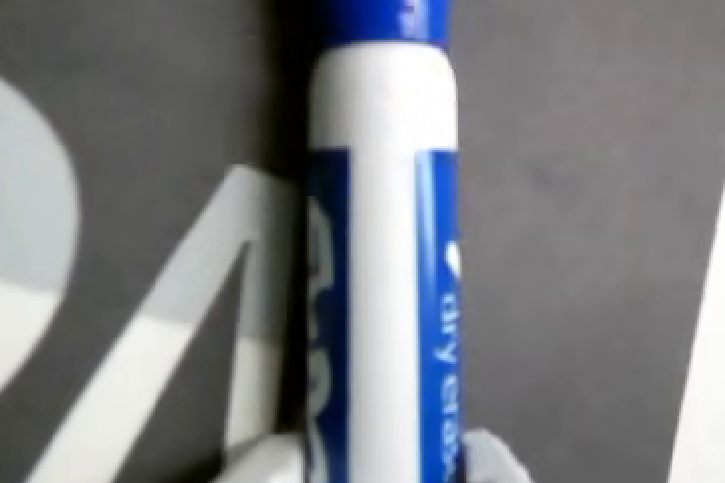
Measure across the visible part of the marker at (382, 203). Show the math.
Physical span ≈ 1.5 cm
Opposite edges: (310, 203), (454, 203)
Apparent span = 454 - 310 = 144 px
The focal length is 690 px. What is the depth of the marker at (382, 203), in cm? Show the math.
Distance = focal length * physical span / apparent span = 690 * 1.5 / 144 = 7.2 cm
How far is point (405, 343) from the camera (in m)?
0.07
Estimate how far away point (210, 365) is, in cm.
7.2
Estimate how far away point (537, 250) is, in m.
0.09
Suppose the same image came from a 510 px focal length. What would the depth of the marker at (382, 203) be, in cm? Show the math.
Distance = focal length * physical span / apparent span = 510 * 1.5 / 144 = 5.3 cm
